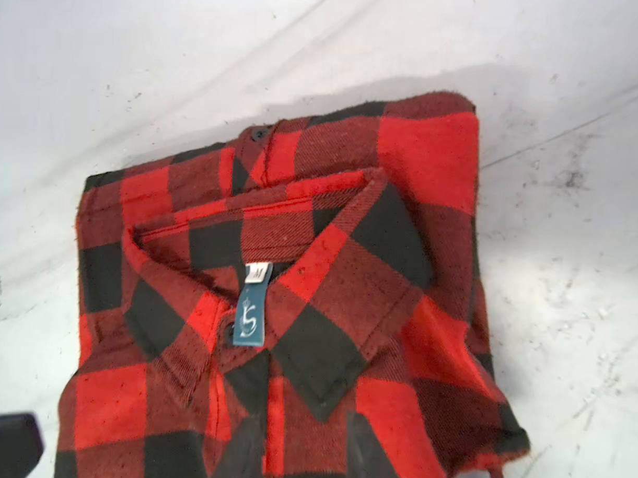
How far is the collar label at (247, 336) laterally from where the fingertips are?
Left: 0.022 meters.
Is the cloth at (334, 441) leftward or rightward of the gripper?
Right.
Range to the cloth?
About 0.143 meters.
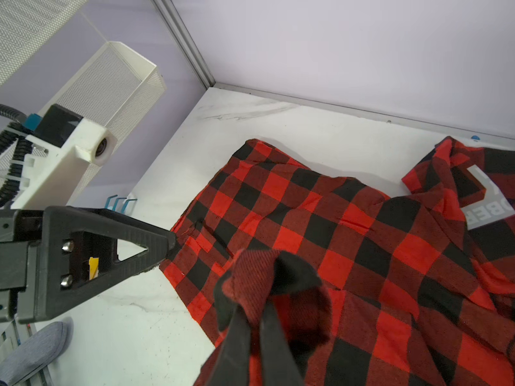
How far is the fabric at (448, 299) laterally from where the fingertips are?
Right: 0.231 meters.
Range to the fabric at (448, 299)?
About 0.254 meters.
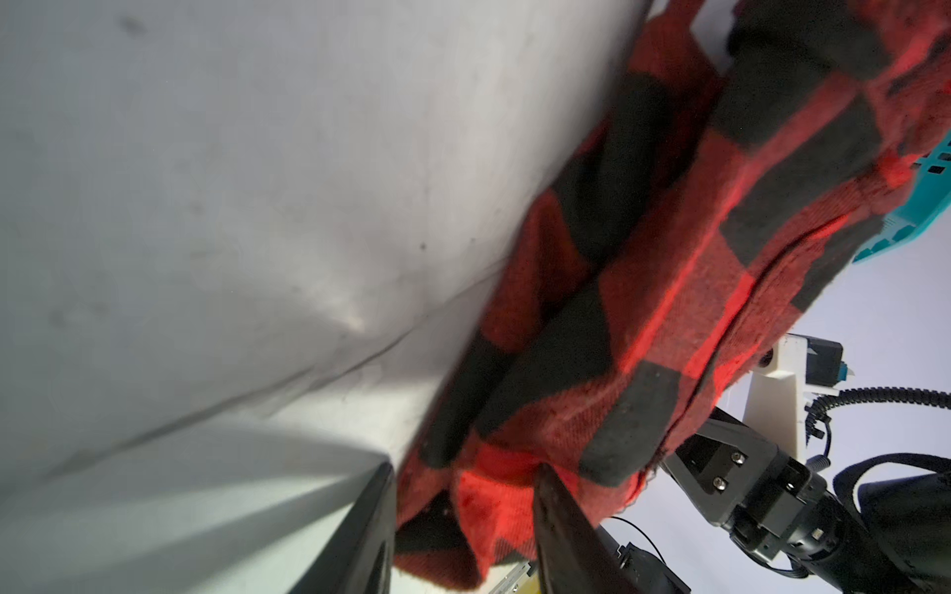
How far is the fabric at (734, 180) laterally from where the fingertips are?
Right: 0.047 meters.
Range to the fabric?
About 0.057 meters.
